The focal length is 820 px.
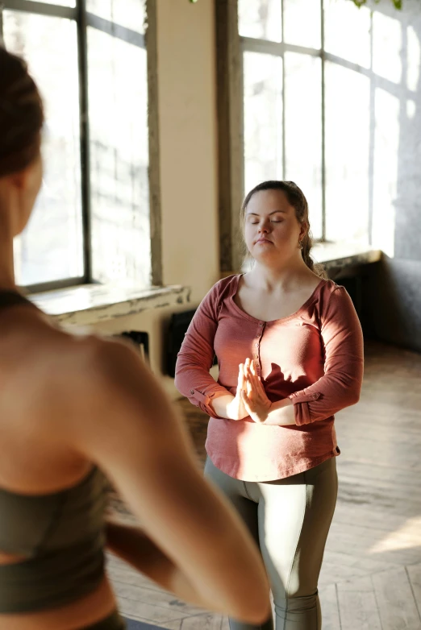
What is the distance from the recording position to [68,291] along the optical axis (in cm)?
504

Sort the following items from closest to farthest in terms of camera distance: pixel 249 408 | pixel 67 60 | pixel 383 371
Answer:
pixel 249 408 < pixel 67 60 < pixel 383 371

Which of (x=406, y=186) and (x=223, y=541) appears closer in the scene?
(x=223, y=541)

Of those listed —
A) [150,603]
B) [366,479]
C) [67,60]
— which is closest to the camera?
[150,603]

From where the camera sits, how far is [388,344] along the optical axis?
7816mm

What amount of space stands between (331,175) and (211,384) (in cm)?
635

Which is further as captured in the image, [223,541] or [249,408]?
[249,408]

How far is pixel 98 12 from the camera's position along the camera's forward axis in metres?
5.02

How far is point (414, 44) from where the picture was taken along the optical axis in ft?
23.7

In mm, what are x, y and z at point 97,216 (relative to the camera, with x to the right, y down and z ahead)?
(-735, -641, 5289)

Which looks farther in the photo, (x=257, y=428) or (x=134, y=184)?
(x=134, y=184)

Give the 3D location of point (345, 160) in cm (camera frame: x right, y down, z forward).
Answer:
(135, -154, 812)

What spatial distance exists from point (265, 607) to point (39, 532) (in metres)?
0.20

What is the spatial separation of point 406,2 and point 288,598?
643 cm

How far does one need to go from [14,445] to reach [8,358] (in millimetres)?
71

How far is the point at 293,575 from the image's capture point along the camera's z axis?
2018 millimetres

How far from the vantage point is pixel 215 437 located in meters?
2.16

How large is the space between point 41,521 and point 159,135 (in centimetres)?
471

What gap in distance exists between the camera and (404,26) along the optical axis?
730 cm

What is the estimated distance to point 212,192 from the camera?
5.86 metres

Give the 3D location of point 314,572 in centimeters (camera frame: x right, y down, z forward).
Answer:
(26, 65, 205)

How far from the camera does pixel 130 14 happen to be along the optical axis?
500 centimetres

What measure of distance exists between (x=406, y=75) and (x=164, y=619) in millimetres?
5873
